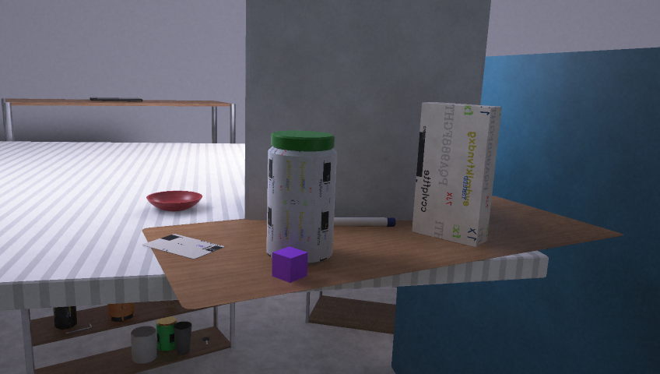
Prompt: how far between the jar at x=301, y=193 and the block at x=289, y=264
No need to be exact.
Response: 78 mm or so.

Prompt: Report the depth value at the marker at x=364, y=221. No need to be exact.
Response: I'd estimate 731 mm.

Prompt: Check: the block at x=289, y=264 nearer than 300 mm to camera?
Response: no

